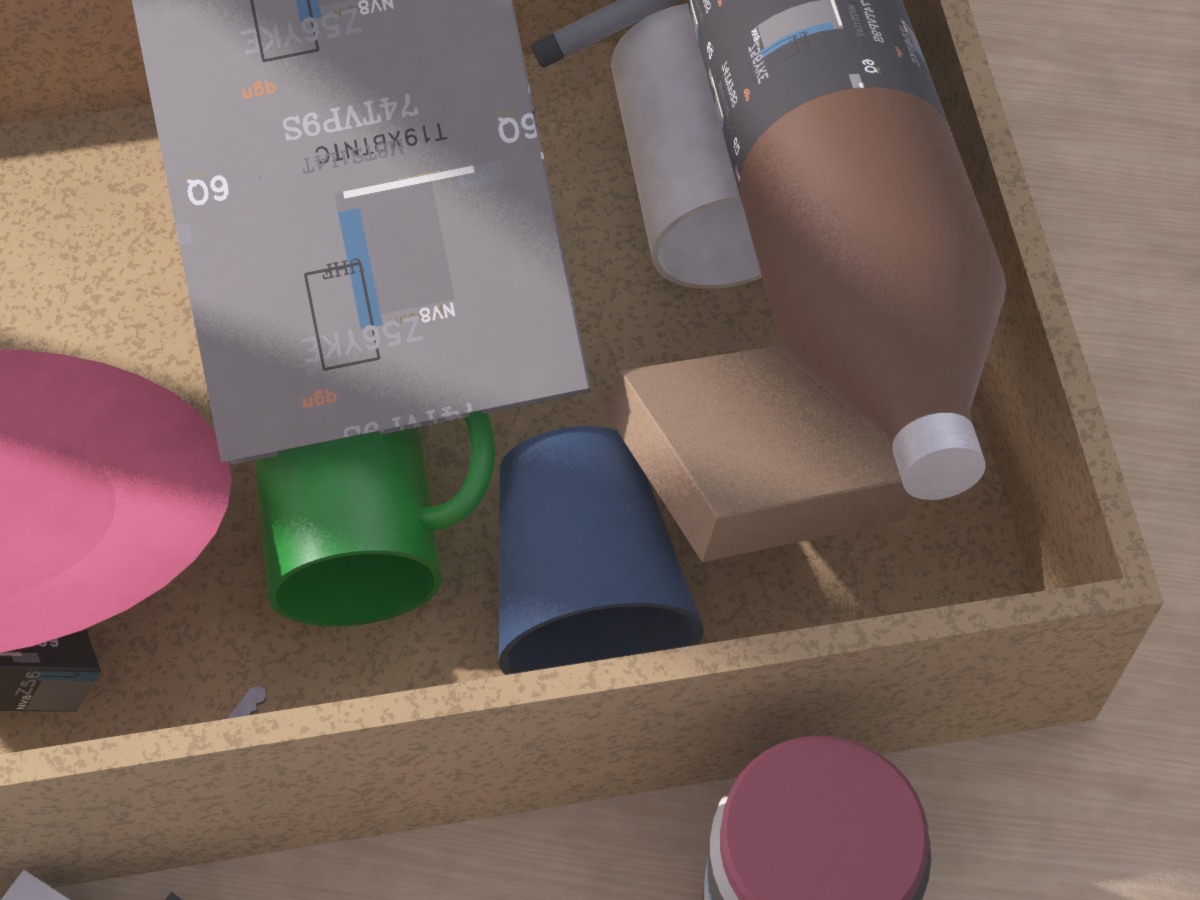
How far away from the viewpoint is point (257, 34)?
2.704 ft

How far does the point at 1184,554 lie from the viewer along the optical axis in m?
0.884

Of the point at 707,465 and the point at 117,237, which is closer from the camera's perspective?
the point at 707,465

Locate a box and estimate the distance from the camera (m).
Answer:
(754, 452), 0.809 m

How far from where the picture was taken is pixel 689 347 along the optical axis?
3.059 ft

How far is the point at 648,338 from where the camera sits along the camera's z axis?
36.81 inches

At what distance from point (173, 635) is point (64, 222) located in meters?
0.226

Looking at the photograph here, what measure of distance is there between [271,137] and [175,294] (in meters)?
0.152

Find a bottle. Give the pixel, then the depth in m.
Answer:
[860,218], 0.742 m

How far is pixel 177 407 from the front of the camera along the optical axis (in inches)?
34.47

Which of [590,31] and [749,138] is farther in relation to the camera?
[590,31]

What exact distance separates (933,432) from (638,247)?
27.9cm

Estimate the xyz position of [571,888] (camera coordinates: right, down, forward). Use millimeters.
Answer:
(-11, 177, 816)

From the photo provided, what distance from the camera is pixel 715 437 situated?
2.661 ft

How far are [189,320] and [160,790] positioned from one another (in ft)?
0.898

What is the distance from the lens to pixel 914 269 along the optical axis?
0.732 m

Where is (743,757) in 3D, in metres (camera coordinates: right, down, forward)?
(0.058, 0.124, 0.817)

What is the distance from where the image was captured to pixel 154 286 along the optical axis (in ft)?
3.118

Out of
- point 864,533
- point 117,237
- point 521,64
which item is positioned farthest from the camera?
point 117,237
